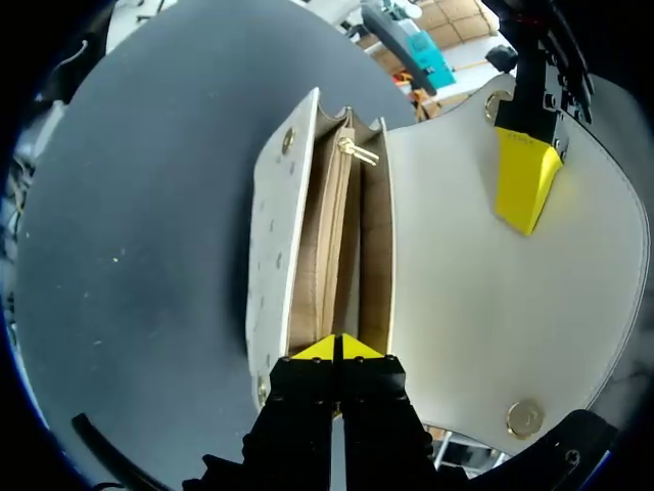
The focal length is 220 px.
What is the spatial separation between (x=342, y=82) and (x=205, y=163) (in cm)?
31.5

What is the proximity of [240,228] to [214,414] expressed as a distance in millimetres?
192

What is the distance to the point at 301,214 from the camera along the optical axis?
0.321ft

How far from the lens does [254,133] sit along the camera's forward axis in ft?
0.657

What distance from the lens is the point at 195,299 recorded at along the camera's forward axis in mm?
154

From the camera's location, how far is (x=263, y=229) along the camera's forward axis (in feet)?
0.434

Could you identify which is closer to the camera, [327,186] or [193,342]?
[327,186]

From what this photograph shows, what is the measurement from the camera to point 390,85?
1.558ft

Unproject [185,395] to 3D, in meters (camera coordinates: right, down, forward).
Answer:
(-0.141, 0.130, 0.129)

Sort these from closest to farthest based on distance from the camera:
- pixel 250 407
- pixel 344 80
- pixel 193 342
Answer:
pixel 193 342
pixel 250 407
pixel 344 80

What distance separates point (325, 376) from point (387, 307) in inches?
2.83

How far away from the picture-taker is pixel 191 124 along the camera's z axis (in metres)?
0.147

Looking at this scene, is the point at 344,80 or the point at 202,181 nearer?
the point at 202,181

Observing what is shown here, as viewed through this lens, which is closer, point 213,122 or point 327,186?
point 327,186

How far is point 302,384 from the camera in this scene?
6.6 centimetres

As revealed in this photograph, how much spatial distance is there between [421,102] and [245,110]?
3446mm

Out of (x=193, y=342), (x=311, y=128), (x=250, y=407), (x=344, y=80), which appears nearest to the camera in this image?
(x=311, y=128)

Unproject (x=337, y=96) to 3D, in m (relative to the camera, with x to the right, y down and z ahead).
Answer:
(-0.002, -0.272, 0.303)

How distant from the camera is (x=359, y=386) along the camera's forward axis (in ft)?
0.213

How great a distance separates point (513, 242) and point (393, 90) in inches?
24.64

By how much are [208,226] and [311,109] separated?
0.132m

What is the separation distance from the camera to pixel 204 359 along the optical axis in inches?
5.98

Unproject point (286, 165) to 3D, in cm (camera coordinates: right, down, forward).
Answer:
(-3.1, -5.2, 11.7)
